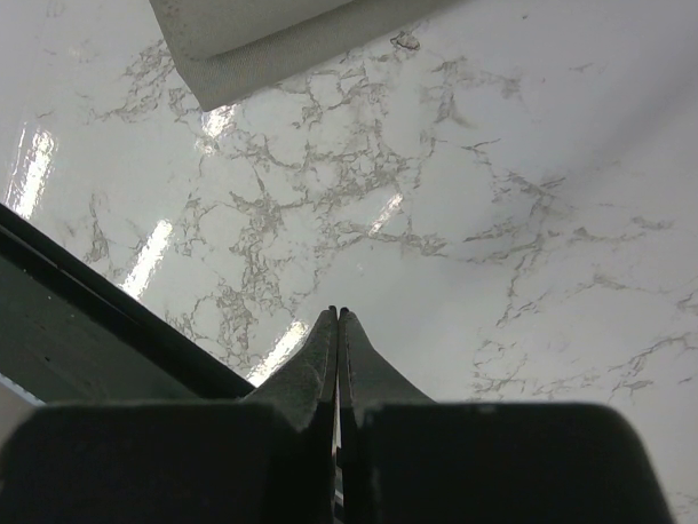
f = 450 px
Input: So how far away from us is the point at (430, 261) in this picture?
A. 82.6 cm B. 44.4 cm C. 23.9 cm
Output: C
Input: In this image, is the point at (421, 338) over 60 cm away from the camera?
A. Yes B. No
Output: B
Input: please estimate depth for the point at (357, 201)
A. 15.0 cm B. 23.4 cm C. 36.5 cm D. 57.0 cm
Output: B
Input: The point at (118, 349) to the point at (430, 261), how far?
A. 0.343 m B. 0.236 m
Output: B
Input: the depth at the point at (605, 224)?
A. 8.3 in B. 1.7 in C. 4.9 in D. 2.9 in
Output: A
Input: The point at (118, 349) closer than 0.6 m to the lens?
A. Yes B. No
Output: A
